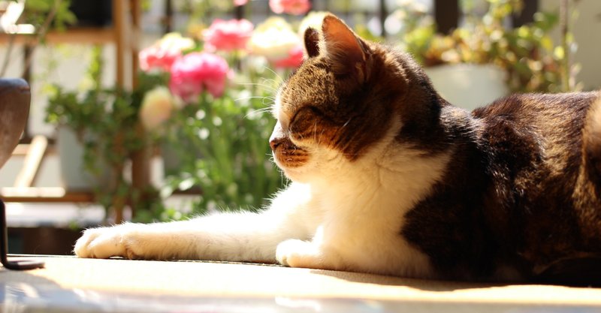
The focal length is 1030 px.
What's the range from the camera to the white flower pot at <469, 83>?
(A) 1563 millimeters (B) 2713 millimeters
A
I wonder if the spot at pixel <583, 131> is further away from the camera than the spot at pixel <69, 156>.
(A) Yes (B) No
B
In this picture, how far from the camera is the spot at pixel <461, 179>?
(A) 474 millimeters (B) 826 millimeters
B
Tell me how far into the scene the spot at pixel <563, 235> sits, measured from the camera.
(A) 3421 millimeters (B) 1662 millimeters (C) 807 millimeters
C
